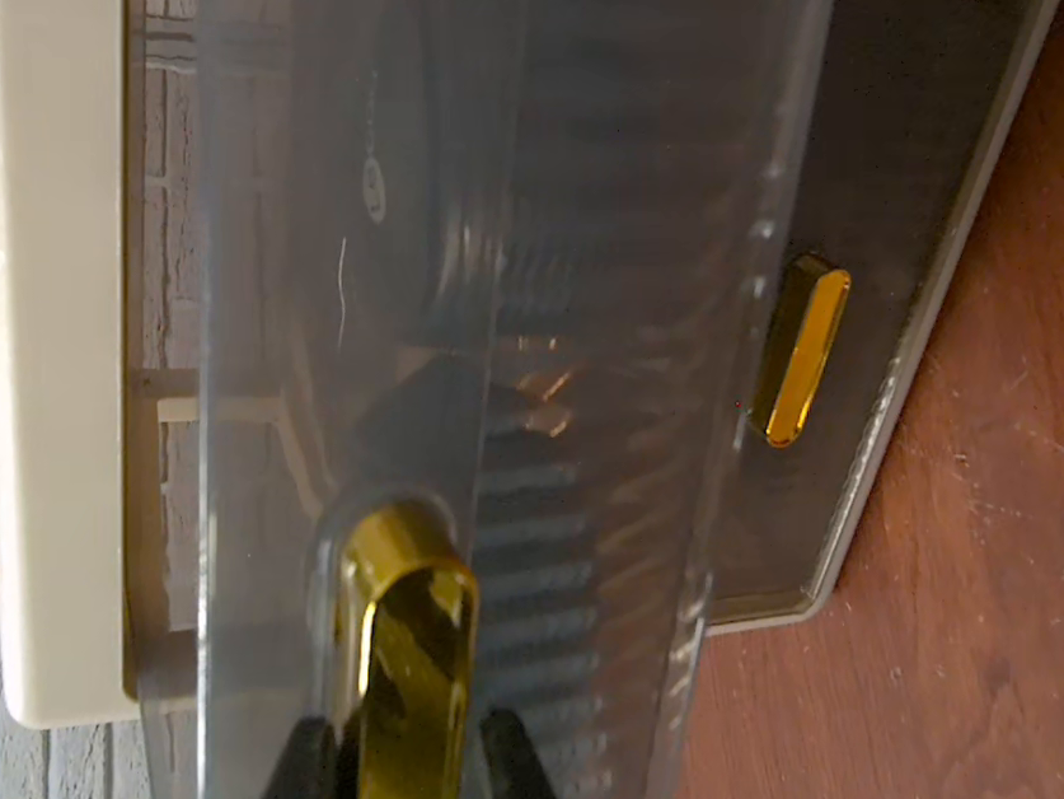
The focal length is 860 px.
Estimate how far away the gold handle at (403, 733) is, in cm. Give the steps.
Physical size ≈ 1.2 cm
Edges: (345, 733), (463, 733)
Size in pixels = 463 − 345 = 118 px
Depth = focal length × physical size ÷ size in pixels = 860 × 1.2 ÷ 118 = 8.7 cm
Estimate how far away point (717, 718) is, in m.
0.340
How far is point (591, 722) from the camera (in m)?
0.117
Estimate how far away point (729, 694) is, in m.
0.334
